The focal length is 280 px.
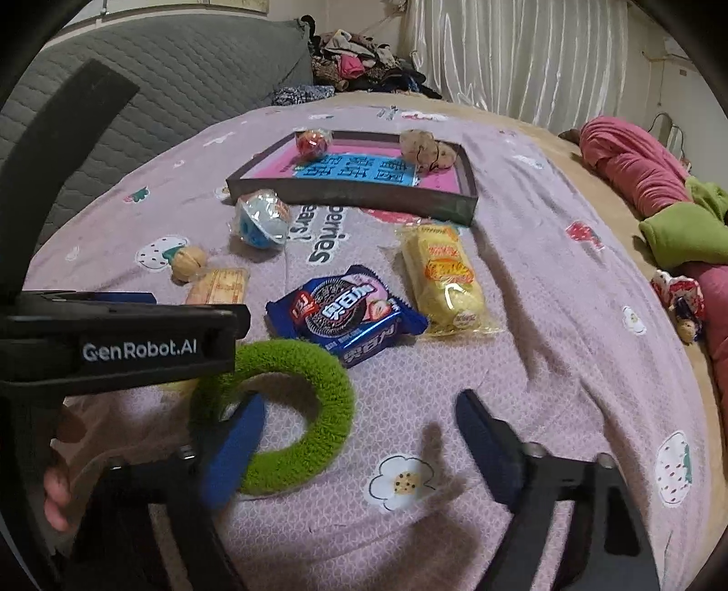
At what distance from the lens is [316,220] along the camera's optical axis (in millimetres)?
275

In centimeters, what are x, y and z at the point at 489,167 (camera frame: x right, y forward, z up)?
(22.3, 40.0, 26.4)

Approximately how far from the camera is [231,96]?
74.3 centimetres

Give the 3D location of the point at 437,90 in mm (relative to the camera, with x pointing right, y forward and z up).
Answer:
(647, 1717, 1933)

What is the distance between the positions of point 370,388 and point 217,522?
109mm

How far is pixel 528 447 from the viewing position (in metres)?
0.069

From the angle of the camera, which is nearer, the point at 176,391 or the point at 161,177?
the point at 176,391

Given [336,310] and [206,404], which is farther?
[336,310]

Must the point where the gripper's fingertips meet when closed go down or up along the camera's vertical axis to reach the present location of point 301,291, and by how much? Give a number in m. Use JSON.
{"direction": "up", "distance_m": 0.052}

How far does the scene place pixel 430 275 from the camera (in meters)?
0.171

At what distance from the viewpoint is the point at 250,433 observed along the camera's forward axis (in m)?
0.093

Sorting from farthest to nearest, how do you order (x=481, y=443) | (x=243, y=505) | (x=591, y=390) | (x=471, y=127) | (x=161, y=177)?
(x=471, y=127), (x=161, y=177), (x=591, y=390), (x=243, y=505), (x=481, y=443)

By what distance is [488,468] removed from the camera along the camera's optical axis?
0.075 m

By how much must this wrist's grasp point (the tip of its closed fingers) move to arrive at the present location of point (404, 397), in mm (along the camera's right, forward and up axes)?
(22, 13, -5)

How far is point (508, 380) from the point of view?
0.150 metres

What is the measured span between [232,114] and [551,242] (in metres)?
1.139

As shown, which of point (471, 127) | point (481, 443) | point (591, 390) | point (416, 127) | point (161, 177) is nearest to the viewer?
point (481, 443)

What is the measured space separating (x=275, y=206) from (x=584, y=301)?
28.0 centimetres

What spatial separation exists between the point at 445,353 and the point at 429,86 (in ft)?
8.417

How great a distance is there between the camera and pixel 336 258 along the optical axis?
0.725 feet

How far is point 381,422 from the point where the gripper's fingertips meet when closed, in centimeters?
1.8

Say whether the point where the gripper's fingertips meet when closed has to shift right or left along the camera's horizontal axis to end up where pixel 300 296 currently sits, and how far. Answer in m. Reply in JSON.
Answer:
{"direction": "left", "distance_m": 0.036}

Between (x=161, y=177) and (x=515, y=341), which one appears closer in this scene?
(x=515, y=341)

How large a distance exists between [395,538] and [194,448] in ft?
0.306

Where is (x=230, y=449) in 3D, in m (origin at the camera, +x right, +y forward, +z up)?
(-0.042, 0.076, -0.043)

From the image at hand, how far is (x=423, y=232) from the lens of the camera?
192 millimetres

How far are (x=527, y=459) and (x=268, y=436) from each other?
11.3 cm
